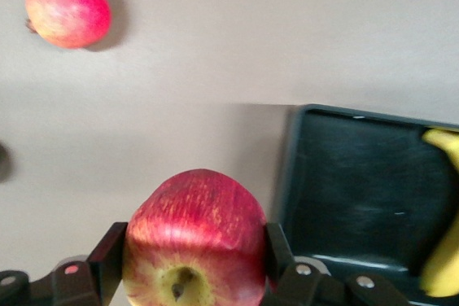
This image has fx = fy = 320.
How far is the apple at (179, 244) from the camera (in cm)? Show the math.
Actual size ≈ 6.2 cm
Endpoints: (124, 244), (264, 244)
Apparent size = 264 − 124 = 140 px
Distance from the camera = focal length × actual size / apparent size = 320 × 6.2 / 140 = 14.2 cm
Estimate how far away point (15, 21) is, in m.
0.368
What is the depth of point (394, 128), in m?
0.353
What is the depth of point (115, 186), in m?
0.392
